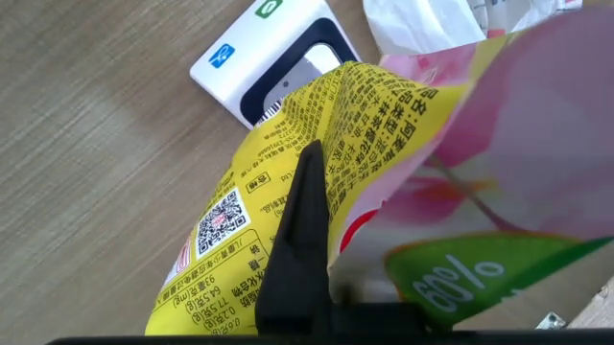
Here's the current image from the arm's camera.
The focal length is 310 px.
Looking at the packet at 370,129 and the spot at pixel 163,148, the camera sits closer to the packet at 370,129.
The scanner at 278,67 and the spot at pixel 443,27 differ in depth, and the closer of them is the spot at pixel 443,27.
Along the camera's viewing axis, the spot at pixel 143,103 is 22 centimetres out.
